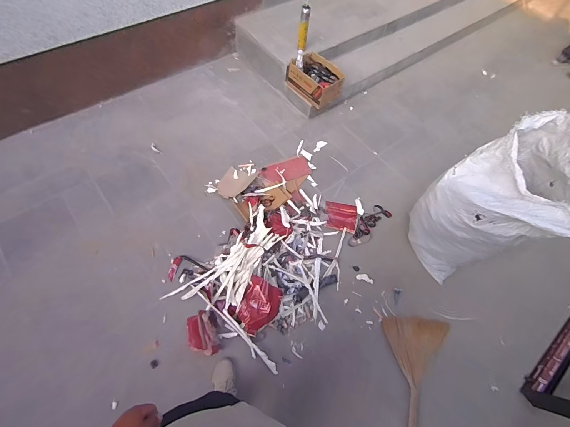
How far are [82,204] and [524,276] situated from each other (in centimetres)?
278.0

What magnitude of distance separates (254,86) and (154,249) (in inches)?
64.35

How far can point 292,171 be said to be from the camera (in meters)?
1.912

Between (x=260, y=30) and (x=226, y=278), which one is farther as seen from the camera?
(x=260, y=30)

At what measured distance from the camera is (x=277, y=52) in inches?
88.18

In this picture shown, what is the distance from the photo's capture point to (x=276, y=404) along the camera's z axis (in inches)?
51.85

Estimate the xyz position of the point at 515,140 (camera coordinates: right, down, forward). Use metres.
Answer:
(0.930, -0.295, 1.105)

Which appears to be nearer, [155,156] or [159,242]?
[159,242]

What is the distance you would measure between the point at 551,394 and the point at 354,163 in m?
1.677

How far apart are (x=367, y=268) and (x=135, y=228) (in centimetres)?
144.6

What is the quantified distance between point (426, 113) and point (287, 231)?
168.6cm

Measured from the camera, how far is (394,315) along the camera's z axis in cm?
156.4

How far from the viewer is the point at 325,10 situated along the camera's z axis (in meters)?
2.346

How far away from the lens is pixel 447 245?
1.573m

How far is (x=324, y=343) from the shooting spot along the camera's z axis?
146.2cm

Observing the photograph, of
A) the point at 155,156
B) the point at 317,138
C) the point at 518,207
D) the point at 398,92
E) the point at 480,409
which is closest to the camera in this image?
the point at 518,207

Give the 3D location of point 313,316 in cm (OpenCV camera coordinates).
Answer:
(15.4, 55.9, 149.0)

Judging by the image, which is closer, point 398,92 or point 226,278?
point 226,278

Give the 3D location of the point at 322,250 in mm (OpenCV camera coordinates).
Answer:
(231, 227, 1691)

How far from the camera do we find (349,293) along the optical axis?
5.217 ft

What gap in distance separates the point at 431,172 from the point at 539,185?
24.77 inches

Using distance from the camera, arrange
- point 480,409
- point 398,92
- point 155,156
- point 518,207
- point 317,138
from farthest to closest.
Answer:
point 398,92
point 317,138
point 155,156
point 480,409
point 518,207

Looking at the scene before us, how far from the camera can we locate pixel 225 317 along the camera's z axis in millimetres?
1429
